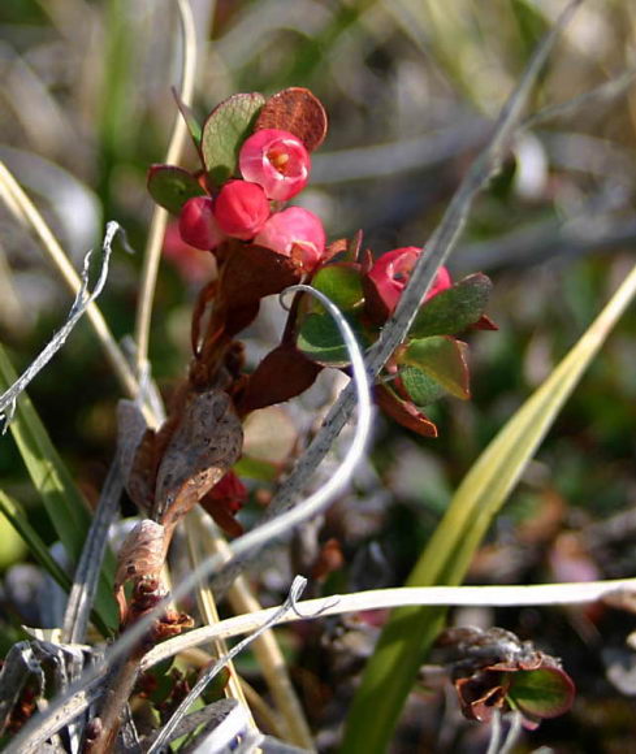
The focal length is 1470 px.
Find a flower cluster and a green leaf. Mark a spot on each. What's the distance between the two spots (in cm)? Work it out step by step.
Flower cluster: at (293, 255), depth ~ 17.1 cm
Green leaf: at (228, 134), depth ~ 17.0 cm
Gap in the image plane ~ 1.6 cm
Depth gap = 17.1 - 17.0 = 0.1 cm
Distance = sqrt(gap in the image plane**2 + depth gap**2) = sqrt(1.6**2 + 0.1**2) = 1.6 cm
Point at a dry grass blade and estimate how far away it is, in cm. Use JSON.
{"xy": [91, 559], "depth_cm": 18.4}
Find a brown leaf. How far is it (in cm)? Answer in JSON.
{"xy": [197, 454], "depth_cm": 17.3}
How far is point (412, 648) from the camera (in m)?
0.193
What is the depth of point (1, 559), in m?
0.206
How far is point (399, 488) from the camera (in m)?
0.249
